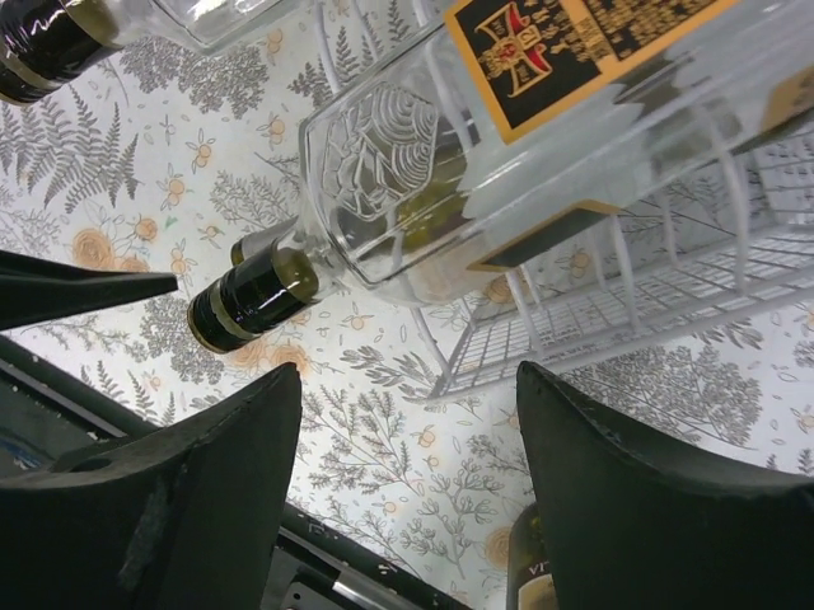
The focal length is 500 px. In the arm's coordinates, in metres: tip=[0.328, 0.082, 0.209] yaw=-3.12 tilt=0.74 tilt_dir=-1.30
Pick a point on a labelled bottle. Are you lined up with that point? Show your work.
Labelled bottle: at (509, 140)
Where the gripper would land if it went straight down: (473, 294)
Gap right in the picture: about 0.028 m
Gap up in the picture: about 0.065 m
Picture right, in the arm's axes = (cos(yaw), sin(yaw)) = (cos(-3.12), sin(-3.12)) = (-1.000, -0.022)
Picture up, in the arm's axes = (-sin(yaw), cos(yaw)) = (0.022, -1.000)
Move = gap right * picture right + gap up * picture up = 0.028 * (-1.000, -0.022) + 0.065 * (0.022, -1.000) = (-0.027, -0.066) m
New position = tip + move = (0.328, 0.082) + (-0.027, -0.066) = (0.301, 0.016) m
Distance to move = sqrt((-0.027)^2 + (-0.066)^2) = 0.071 m
Lined up (within 0.02 m)? 0.071 >= 0.02, so no
